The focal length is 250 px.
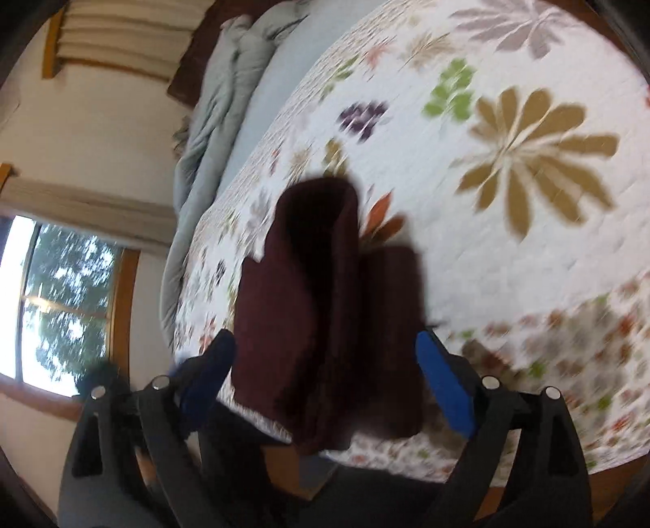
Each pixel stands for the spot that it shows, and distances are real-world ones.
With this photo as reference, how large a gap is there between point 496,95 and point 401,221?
0.497 feet

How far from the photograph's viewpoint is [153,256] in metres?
1.619

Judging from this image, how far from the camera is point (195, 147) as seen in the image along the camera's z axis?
1077 mm

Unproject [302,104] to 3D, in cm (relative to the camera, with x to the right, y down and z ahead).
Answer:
(-5.5, -35.7, 46.2)

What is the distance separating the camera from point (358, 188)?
0.875ft

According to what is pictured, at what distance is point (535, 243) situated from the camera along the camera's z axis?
0.115 m

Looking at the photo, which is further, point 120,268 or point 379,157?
point 120,268

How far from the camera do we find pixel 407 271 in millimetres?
184

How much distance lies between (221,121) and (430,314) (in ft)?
4.012

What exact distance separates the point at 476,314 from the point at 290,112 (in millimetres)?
579

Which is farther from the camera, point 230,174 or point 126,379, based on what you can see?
point 126,379

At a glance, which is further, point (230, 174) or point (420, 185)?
point (230, 174)

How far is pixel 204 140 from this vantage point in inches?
40.66

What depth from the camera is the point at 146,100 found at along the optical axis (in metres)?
1.455

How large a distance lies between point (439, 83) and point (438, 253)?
18.1cm

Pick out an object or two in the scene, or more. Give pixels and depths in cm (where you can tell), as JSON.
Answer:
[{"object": "grey duvet", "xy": [219, 102], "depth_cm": 93.4}, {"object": "window", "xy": [61, 301]}]

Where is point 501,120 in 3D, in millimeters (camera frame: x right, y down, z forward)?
(138, -117, 135)

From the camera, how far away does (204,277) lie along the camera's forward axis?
2.762ft
